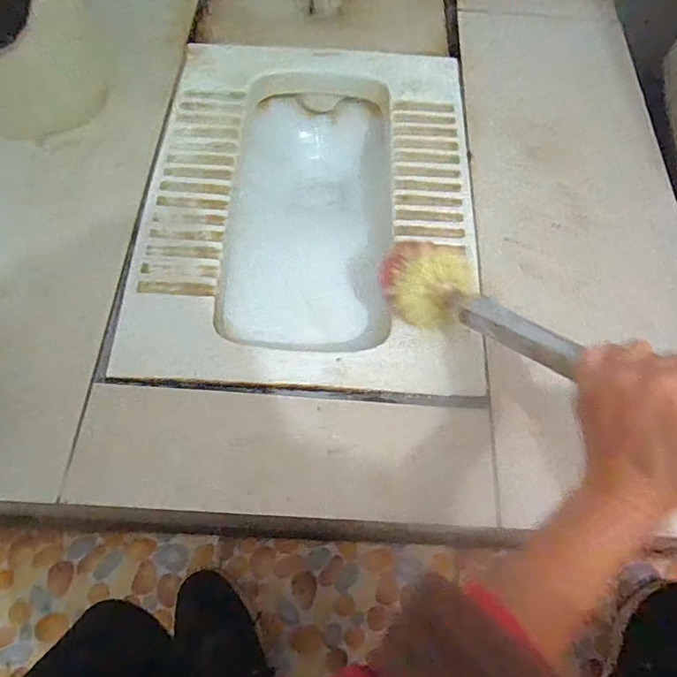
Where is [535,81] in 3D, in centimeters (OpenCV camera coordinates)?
(29.7, -38.7, 76.0)

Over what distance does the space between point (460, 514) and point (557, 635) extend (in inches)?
10.22

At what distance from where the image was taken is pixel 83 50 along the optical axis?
644mm

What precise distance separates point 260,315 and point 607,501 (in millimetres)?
462

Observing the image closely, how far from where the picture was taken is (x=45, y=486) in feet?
1.55

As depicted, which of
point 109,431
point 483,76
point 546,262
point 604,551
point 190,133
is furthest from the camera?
point 483,76

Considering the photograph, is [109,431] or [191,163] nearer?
[109,431]

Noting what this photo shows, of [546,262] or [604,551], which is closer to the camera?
[604,551]

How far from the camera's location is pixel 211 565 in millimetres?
616

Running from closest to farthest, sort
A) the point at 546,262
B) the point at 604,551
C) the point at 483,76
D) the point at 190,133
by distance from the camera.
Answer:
the point at 604,551, the point at 546,262, the point at 190,133, the point at 483,76

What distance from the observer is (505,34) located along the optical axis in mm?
801

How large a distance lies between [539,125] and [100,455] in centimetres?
70.7

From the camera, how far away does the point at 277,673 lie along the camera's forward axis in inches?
22.27

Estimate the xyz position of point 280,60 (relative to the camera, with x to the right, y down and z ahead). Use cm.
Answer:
(-8.6, -41.4, 75.1)

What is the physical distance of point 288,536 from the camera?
25.96 inches

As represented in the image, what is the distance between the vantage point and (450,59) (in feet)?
2.51

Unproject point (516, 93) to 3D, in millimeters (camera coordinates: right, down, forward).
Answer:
(266, -366, 752)

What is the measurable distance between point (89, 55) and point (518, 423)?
693mm

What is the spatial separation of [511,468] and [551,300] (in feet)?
0.67

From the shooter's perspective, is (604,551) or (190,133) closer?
(604,551)

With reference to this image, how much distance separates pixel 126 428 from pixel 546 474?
16.56 inches

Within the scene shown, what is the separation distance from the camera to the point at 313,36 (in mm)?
815

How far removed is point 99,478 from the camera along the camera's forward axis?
485 millimetres
